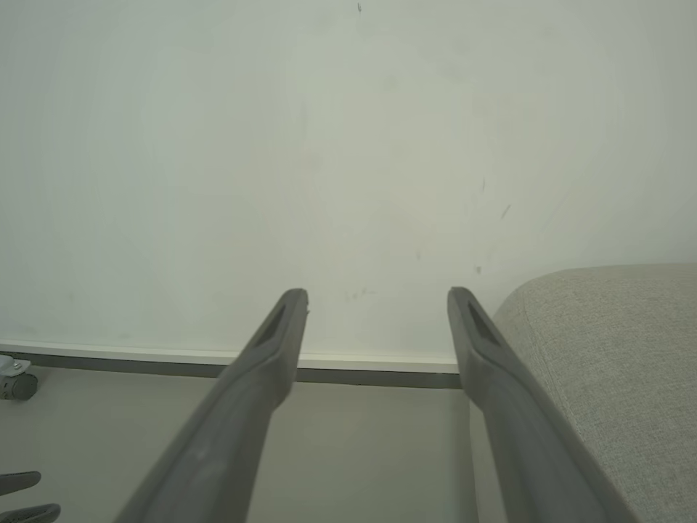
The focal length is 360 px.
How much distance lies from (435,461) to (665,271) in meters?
0.419

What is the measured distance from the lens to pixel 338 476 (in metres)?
0.538

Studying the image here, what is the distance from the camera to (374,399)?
2.152 feet

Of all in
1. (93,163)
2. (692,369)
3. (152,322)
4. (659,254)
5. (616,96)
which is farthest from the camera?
(152,322)

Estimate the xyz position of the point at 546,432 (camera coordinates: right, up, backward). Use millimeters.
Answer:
(35, -31, -57)

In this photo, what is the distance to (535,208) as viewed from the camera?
46.3 cm

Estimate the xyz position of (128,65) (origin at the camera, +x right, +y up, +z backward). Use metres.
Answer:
(-0.288, 0.258, -0.507)

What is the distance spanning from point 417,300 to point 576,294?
0.277 meters

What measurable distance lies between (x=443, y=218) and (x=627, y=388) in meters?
0.329

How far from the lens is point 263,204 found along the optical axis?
55.8 centimetres

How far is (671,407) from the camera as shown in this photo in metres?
0.187

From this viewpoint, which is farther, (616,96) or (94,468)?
(94,468)

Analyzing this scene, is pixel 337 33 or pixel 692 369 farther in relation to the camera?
pixel 337 33

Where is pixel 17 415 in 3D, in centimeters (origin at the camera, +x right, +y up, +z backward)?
(-67.7, -31.4, -74.2)

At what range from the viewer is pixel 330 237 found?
55.6 cm

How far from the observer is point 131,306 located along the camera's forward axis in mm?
720

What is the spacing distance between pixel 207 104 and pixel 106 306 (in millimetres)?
474

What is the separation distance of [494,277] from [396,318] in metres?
0.176

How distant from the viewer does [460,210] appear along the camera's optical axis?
1.605 ft

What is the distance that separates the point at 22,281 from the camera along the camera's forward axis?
754 mm

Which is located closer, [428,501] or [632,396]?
[632,396]

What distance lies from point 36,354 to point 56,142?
1.718 ft

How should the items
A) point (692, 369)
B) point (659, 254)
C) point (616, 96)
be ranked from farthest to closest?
point (659, 254) → point (616, 96) → point (692, 369)
